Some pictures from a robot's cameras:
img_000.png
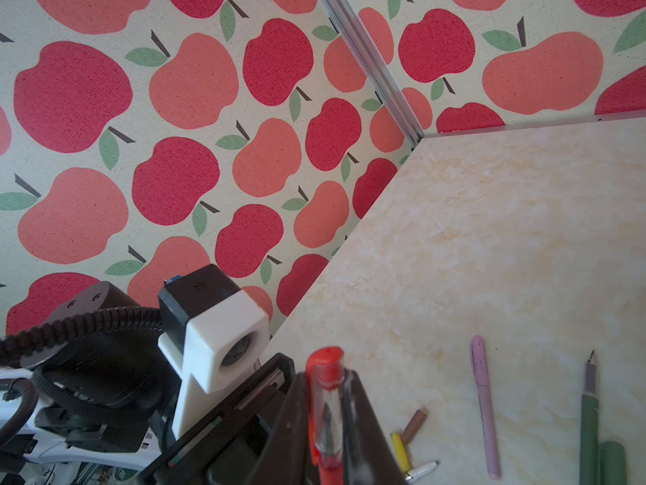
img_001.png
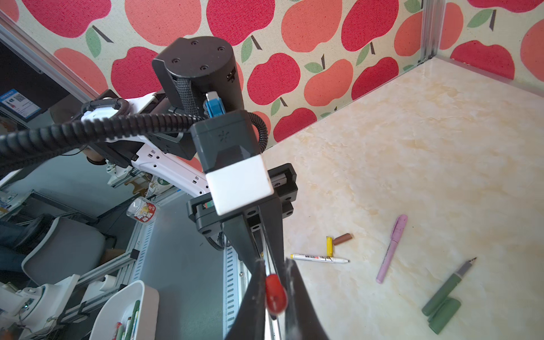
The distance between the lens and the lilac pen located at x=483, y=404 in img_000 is 31.8cm.
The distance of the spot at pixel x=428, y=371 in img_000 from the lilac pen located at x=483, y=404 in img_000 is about 7.9cm.
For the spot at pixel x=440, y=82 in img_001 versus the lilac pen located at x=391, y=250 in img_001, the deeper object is the spot at pixel x=440, y=82 in img_001.
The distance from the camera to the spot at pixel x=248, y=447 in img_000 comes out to 14.7cm.
